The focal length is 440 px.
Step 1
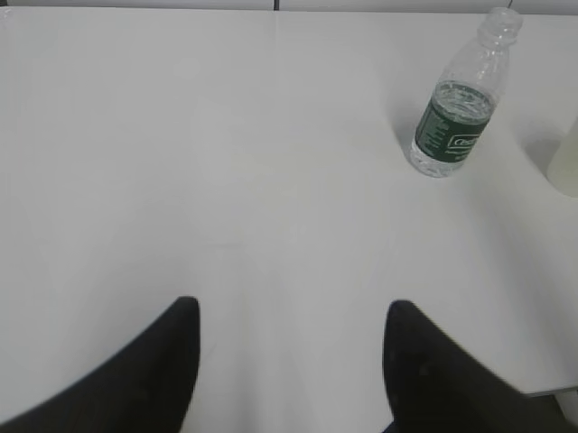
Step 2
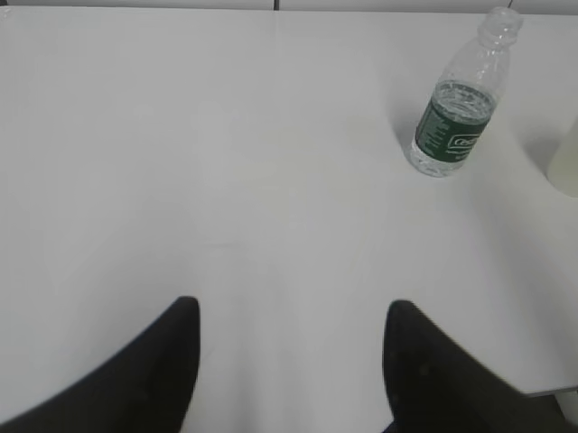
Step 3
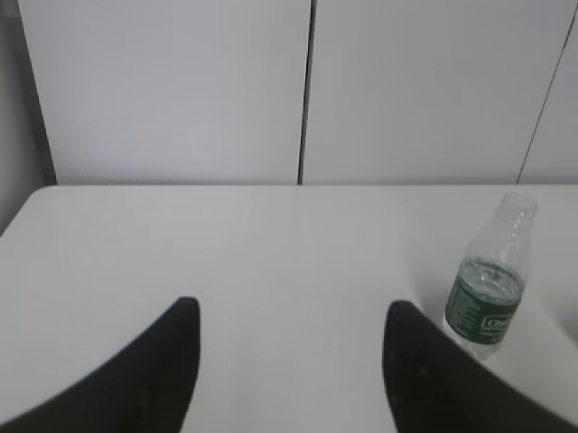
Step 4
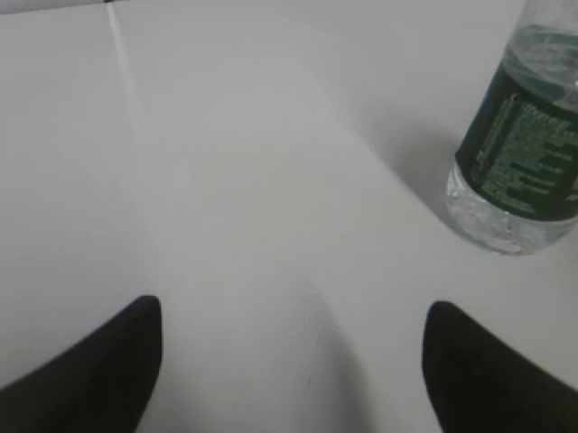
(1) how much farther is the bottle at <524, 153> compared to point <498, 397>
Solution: 9.1 cm, approximately.
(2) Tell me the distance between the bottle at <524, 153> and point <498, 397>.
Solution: That's roughly 11.9 cm.
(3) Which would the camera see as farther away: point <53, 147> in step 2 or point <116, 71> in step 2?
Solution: My answer is point <116, 71> in step 2.
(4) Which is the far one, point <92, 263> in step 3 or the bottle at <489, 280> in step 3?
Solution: Point <92, 263> in step 3 is further.
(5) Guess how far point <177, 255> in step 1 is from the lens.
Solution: Looks like 38.5 cm.
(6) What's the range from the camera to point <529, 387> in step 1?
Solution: About 33.8 cm.
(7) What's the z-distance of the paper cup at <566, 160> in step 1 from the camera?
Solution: I'd estimate 45.6 cm.
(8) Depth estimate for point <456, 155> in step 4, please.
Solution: 21.5 cm.
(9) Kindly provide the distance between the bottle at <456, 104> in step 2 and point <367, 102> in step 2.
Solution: ~14.7 cm
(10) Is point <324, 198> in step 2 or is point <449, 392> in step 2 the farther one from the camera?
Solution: It would be point <324, 198> in step 2.
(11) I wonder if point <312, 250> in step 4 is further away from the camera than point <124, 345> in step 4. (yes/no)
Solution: yes
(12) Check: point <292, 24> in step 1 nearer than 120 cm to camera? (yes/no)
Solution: yes
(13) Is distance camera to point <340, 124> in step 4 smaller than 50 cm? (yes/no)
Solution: yes
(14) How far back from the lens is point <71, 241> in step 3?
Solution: Looks like 56.9 cm.
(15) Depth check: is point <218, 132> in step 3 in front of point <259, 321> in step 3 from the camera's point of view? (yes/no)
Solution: no
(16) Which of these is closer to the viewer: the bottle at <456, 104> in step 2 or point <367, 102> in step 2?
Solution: Pretty sure it's the bottle at <456, 104> in step 2.
